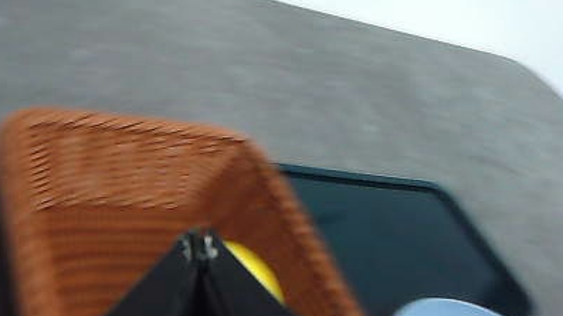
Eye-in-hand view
My fingers vs the wicker basket at <101, 189>: how far apart, left to right?
A: left 7 cm B: right 7 cm
A

Would the wicker basket at <101, 189> remain out ahead of the end effector after it moves 36 cm forward?
A: No B: Yes
A

